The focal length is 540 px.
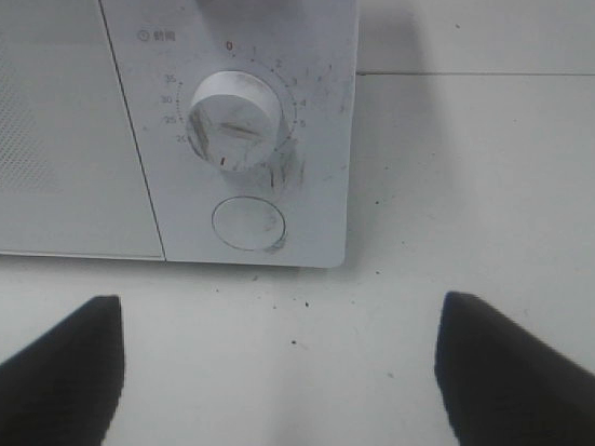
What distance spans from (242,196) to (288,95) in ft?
0.19

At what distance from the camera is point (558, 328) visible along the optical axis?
273 mm

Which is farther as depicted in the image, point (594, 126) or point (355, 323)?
point (594, 126)

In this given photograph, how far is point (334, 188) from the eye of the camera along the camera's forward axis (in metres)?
0.24

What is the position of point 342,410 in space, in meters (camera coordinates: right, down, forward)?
(0.019, 0.081, 0.241)

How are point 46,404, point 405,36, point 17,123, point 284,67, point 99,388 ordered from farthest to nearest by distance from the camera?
point 405,36, point 17,123, point 284,67, point 99,388, point 46,404

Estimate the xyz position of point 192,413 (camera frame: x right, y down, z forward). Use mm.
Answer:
(-46, 83, 240)

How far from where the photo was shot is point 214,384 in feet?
0.82

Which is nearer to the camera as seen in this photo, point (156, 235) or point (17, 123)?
point (17, 123)

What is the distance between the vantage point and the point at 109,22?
0.645 ft

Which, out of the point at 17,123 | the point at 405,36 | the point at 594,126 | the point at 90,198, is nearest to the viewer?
the point at 17,123

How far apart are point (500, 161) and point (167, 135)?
0.25 m

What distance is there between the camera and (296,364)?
0.845ft

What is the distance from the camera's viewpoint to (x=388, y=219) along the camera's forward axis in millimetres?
333

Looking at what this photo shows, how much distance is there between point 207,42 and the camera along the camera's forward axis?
0.20 metres

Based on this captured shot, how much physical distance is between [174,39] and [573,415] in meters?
0.18

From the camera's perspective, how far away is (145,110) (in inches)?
8.72

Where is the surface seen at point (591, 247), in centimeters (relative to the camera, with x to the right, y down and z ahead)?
(16.6, 1.4, 31.5)

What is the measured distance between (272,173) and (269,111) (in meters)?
0.04

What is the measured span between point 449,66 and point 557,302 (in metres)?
0.27

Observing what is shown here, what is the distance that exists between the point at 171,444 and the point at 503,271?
191 mm

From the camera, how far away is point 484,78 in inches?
18.58

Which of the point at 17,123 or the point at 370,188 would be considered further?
the point at 370,188
